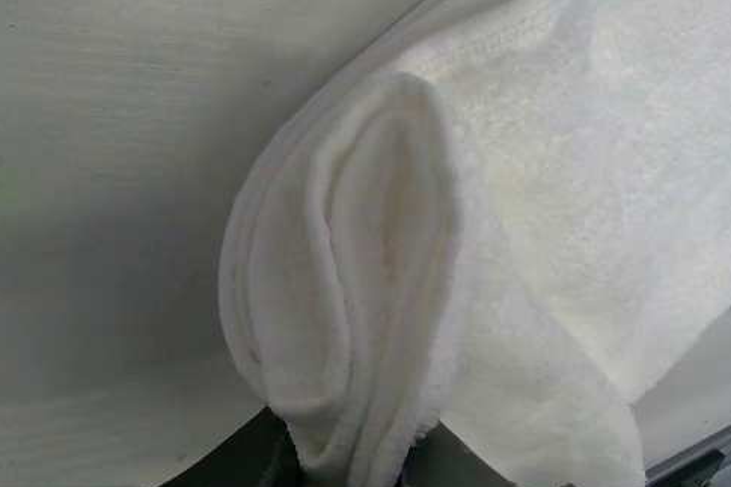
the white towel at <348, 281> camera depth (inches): 4.5
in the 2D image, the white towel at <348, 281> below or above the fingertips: above
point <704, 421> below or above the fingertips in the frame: below
